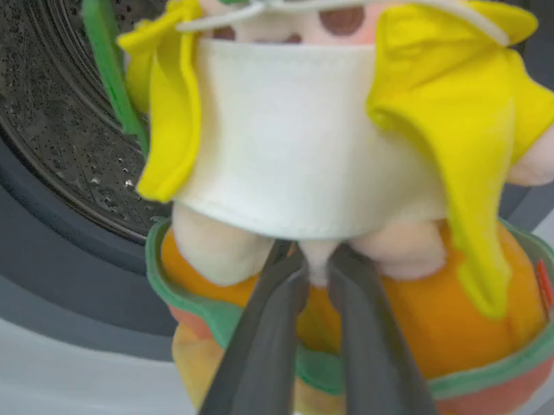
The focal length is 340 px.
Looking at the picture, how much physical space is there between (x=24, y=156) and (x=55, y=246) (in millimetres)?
63

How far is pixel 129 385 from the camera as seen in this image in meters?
0.266

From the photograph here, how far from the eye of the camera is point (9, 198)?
0.684 feet

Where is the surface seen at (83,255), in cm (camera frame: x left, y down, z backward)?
(12.7, 3.1, -24.0)

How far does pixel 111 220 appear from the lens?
0.911 feet

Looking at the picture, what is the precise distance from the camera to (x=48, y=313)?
0.665 feet

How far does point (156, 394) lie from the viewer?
277mm

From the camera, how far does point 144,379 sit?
264 millimetres

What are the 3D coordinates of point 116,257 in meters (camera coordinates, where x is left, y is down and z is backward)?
(0.115, 0.036, -0.261)

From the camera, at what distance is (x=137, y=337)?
0.737ft

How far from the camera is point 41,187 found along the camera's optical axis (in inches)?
9.43

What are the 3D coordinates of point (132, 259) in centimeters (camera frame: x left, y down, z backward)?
(10.7, 3.8, -26.8)

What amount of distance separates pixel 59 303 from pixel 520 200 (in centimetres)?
26.6

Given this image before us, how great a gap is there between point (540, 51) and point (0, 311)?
30.9cm

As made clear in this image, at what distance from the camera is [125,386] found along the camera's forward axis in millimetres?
266
